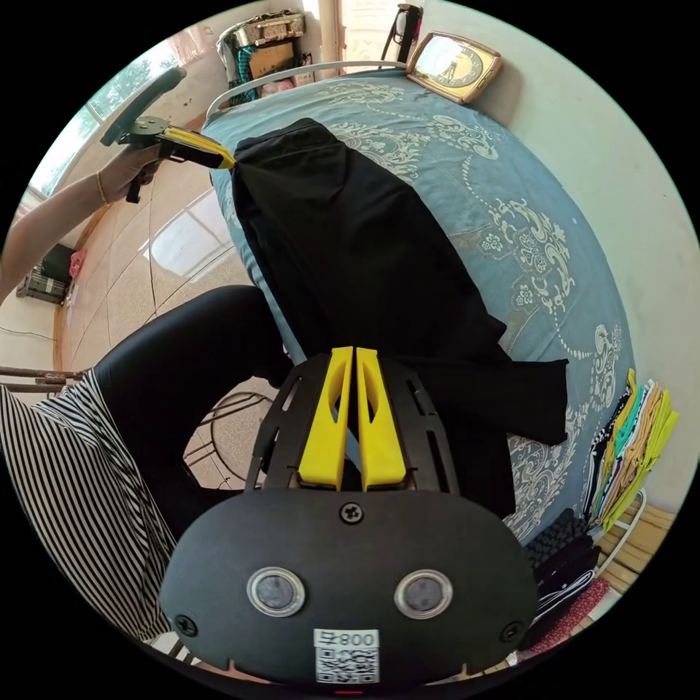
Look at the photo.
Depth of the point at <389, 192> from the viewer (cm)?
29.5 centimeters
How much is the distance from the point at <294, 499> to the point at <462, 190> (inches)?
22.1 inches
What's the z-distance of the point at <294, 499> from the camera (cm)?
4.7 centimeters
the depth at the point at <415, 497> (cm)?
4.8 centimeters
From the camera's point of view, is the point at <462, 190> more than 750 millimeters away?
No
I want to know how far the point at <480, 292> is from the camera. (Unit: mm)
325 millimeters
